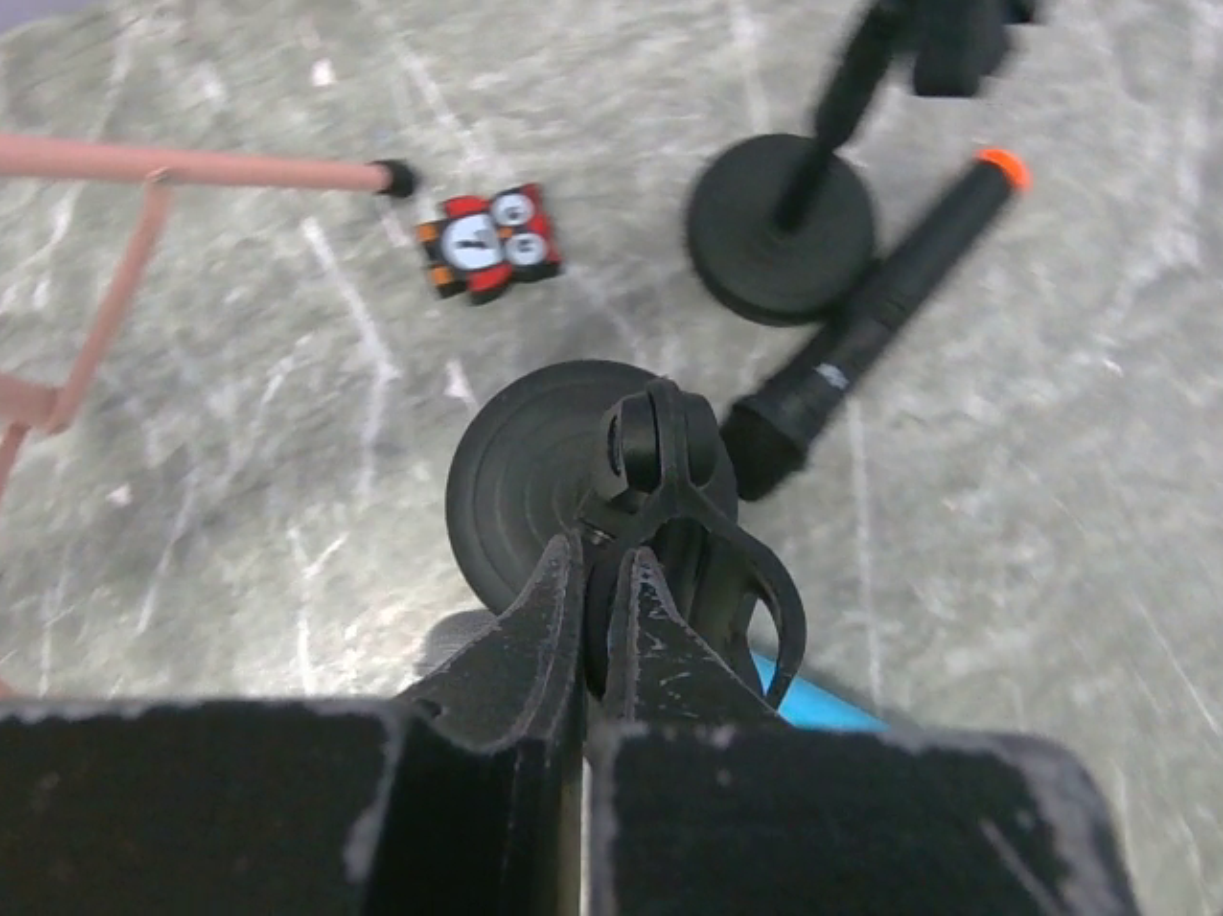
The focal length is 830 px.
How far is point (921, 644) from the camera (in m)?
0.435
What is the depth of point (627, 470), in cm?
15.4
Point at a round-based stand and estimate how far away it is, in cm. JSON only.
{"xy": [777, 274], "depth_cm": 44.5}
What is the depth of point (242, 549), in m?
0.416
